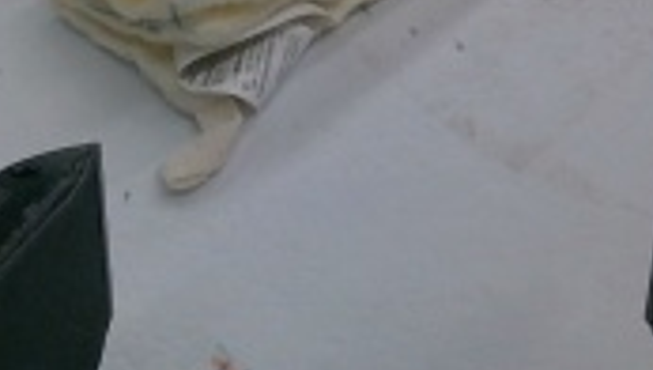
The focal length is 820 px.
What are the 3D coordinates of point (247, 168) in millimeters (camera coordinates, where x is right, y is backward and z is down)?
(-20, -203, -4)

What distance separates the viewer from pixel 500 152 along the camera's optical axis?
0.21 m

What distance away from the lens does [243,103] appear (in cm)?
21.2

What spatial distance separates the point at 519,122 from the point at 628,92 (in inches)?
1.40

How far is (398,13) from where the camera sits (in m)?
0.24

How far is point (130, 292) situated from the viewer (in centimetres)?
17.8

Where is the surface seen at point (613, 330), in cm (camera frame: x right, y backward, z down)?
(6.2, -18.0, 3.1)

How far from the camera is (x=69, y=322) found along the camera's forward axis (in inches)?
3.45

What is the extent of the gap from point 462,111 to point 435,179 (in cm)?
2.6

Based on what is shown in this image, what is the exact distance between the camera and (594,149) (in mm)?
214

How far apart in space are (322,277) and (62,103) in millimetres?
86

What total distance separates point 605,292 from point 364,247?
0.180 ft

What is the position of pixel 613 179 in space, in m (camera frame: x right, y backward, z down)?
(0.072, -0.208, -0.002)

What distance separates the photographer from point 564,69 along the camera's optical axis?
0.23 m

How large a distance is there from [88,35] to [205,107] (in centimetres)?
4.8

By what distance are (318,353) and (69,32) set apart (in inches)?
4.83

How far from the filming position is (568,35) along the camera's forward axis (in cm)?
24.3

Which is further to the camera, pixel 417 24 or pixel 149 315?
pixel 417 24

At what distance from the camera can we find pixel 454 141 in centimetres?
21.3
